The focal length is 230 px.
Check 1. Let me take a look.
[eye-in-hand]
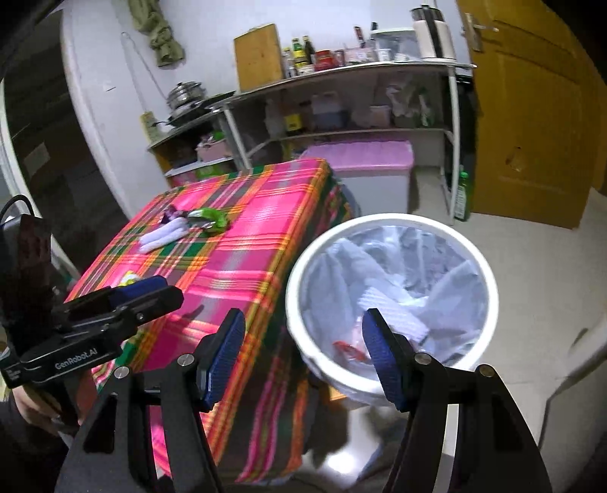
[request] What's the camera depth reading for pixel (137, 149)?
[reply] about 116.4 centimetres
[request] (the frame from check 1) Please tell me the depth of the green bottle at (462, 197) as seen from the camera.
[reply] about 85.2 centimetres
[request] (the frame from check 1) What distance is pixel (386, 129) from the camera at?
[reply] about 99.0 centimetres
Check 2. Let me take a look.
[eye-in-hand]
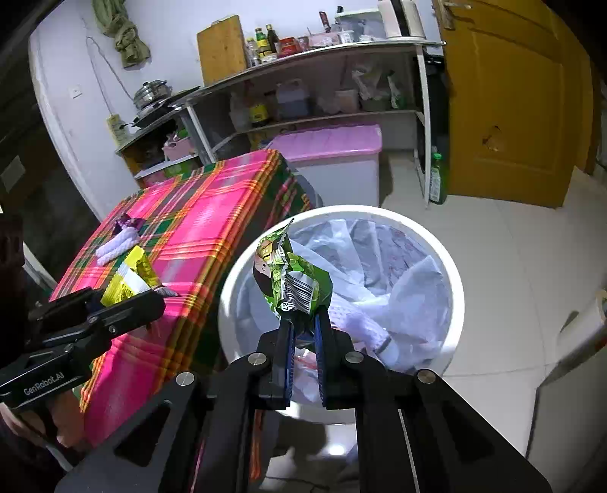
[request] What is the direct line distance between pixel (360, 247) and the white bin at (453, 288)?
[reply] about 14.8 centimetres
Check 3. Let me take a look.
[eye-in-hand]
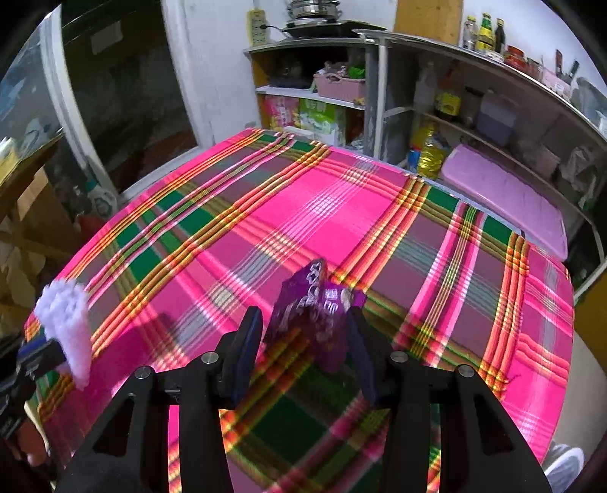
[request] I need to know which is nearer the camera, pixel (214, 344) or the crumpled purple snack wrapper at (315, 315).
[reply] the crumpled purple snack wrapper at (315, 315)
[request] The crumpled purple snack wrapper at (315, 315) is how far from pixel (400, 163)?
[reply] about 118.8 centimetres
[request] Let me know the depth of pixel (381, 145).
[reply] about 84.2 centimetres
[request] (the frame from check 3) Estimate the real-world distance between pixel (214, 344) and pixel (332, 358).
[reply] about 8.6 centimetres
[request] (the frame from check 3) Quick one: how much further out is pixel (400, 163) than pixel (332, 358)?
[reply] about 93.6 centimetres
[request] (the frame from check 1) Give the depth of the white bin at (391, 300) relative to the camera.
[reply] about 32.2 centimetres
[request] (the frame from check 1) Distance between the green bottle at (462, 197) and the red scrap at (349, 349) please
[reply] about 94.9 centimetres
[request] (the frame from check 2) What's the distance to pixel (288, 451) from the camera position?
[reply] about 45.9 centimetres
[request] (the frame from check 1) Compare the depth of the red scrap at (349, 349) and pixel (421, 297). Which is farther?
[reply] pixel (421, 297)
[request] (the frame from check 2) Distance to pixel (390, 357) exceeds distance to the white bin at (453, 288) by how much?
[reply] about 5.9 centimetres
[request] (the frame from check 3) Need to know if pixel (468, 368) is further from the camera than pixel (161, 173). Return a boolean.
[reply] false
